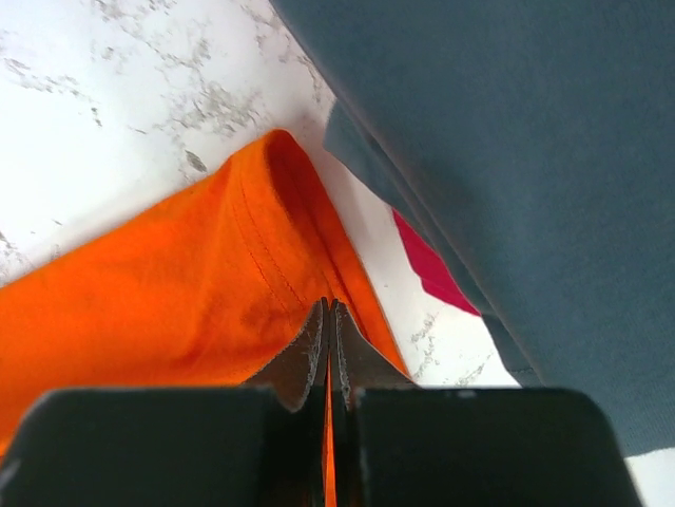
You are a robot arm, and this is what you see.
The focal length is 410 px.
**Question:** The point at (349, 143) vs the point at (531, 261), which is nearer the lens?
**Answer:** The point at (531, 261)

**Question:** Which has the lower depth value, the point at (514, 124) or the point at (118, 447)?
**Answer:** The point at (118, 447)

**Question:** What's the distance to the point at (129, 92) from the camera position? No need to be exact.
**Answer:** Approx. 20 cm

